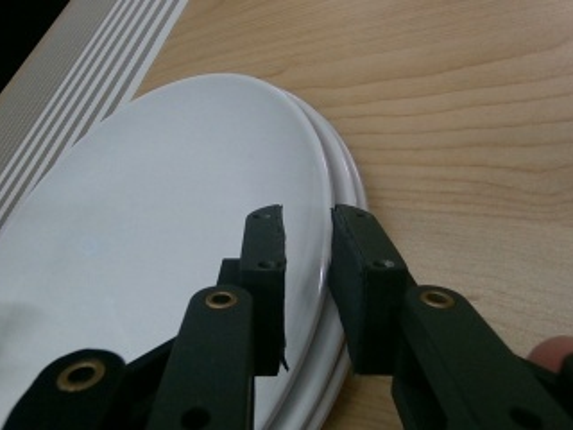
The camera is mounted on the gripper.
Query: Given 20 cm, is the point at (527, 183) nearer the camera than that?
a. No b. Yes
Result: b.
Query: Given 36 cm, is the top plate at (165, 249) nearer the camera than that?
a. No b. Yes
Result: b.
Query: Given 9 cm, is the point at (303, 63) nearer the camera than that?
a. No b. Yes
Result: a.
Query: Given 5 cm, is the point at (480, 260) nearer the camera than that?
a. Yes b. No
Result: b.
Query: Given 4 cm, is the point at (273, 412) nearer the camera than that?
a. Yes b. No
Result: b.
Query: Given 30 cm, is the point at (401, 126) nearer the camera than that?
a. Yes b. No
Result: a.
